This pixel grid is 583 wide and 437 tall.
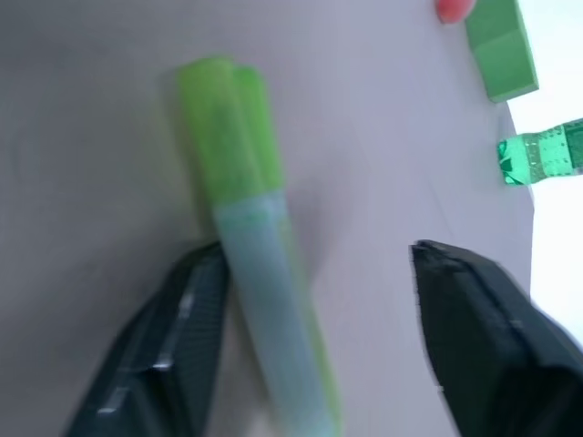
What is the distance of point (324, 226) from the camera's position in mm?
131

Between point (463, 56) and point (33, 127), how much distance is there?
1.356 ft

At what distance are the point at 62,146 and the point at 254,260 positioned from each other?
4.9cm

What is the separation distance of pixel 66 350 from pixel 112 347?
0.012 meters

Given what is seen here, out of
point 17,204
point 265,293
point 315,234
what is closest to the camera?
point 17,204

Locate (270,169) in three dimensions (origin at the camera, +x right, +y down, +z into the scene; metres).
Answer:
(-0.005, -0.013, 0.096)

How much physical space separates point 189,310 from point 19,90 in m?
0.054

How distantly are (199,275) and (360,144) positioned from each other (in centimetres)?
11.1

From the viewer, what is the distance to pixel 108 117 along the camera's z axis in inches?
3.22

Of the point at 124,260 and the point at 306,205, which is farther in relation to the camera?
the point at 306,205

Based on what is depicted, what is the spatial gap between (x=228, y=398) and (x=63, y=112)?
0.078 m

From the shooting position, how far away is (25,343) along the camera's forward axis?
6.4cm

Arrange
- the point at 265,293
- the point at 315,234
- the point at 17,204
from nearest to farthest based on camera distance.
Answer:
the point at 17,204 < the point at 265,293 < the point at 315,234

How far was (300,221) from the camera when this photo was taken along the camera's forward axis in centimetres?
12.2

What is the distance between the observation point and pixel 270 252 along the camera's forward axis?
9.1cm

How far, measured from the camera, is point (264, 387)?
0.102 m

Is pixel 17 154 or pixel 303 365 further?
pixel 303 365

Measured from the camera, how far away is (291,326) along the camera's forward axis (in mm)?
95

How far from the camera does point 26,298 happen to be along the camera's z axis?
65 mm

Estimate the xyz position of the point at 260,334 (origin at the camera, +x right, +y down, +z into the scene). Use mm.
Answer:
(-7, 31, 95)

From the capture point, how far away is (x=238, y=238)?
0.296ft

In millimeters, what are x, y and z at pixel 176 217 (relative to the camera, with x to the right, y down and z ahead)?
(-28, 0, 90)

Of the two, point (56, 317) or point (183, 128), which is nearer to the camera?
point (56, 317)
